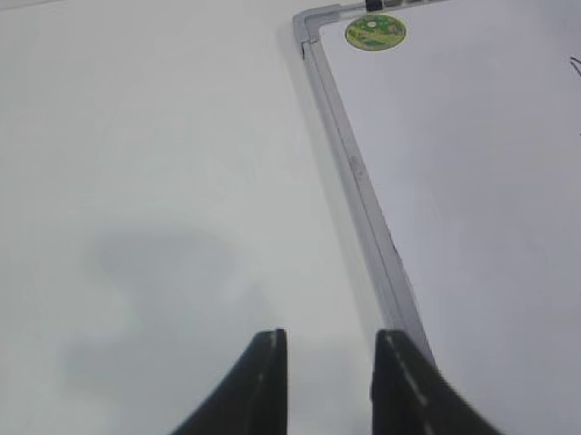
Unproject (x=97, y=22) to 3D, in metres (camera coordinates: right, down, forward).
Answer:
(-0.197, -0.200, 0.604)

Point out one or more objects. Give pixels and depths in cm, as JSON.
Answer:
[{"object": "white table", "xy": [121, 170], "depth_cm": 46.6}]

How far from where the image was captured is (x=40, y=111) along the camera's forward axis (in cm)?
52.2

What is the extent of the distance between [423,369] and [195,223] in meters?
0.339

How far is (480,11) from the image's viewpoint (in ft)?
1.759

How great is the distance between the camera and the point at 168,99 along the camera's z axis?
0.515 m

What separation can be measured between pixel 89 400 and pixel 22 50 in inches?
15.33

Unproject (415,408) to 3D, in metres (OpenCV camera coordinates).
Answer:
(0.019, 0.029, 0.085)

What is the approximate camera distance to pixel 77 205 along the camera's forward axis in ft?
1.465

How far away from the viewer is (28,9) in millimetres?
631

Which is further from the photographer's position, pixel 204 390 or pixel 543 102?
pixel 543 102

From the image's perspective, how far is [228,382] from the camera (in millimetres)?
94

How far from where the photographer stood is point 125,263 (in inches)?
16.04

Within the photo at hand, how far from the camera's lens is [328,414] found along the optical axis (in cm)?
32.5

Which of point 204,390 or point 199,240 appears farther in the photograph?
point 199,240

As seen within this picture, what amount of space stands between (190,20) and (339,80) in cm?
19.0

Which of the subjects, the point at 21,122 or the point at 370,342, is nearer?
the point at 370,342

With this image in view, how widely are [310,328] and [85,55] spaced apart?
37.3 cm
